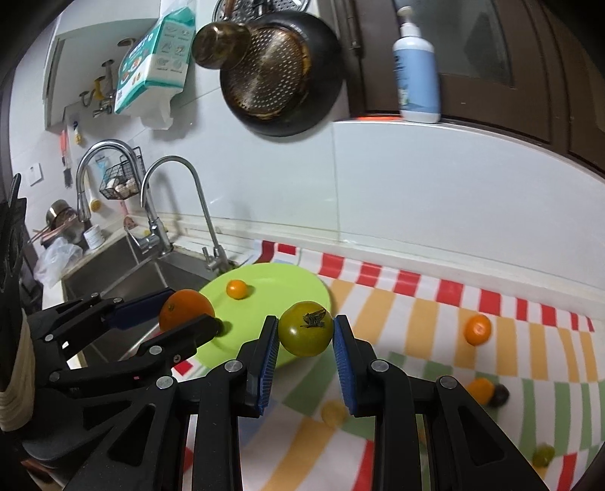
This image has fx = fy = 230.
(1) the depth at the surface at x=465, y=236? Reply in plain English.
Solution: The surface at x=465, y=236 sits about 29.0 centimeters away.
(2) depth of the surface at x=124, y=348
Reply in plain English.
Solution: 31.1 centimeters or so.
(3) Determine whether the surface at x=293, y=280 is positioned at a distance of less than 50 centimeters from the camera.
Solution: yes
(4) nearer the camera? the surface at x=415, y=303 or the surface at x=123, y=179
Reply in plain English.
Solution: The surface at x=415, y=303, by the look of it.
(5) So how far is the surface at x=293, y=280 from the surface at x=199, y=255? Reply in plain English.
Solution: That's roughly 29.7 centimeters.
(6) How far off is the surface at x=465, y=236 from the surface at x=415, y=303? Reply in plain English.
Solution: Approximately 12.9 centimeters.
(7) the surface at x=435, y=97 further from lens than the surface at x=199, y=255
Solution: no
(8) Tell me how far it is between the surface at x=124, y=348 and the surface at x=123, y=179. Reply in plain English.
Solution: 59.9 centimeters or so.
